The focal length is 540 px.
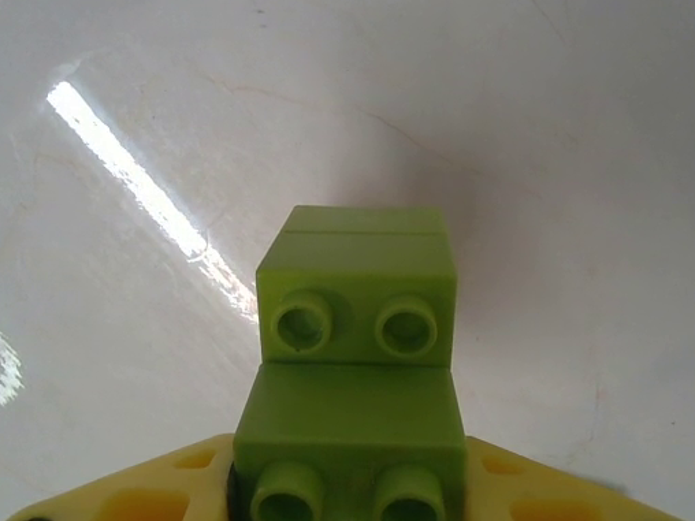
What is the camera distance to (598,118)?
0.467 feet

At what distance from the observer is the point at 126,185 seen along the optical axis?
160 millimetres

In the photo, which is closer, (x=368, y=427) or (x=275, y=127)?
(x=368, y=427)

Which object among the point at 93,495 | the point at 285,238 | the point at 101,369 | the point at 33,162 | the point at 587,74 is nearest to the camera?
the point at 93,495

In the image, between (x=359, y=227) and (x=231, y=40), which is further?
(x=231, y=40)

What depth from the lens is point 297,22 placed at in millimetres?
140

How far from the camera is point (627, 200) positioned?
15.0 cm

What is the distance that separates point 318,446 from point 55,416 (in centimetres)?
16.3

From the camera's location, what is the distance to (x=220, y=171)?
0.512 ft

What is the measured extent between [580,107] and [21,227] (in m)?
0.17

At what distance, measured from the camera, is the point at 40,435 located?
7.84 inches

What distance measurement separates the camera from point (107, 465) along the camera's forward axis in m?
0.20

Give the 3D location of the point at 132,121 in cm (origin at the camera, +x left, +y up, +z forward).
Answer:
(6.1, 4.0, 15.2)

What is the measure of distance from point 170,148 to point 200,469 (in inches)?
4.11

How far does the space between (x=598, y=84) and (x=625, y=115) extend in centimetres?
1.1

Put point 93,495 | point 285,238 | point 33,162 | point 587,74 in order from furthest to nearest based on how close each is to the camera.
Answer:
1. point 33,162
2. point 587,74
3. point 285,238
4. point 93,495

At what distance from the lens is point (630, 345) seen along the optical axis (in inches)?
6.52

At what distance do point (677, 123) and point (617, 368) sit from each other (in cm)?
7.5

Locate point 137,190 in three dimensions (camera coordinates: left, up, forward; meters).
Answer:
(0.063, 0.021, 0.160)

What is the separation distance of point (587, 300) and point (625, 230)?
0.02 meters

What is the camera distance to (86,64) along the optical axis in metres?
0.15

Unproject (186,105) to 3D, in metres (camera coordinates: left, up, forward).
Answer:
(0.045, 0.043, 0.150)

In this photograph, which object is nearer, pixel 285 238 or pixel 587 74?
pixel 285 238
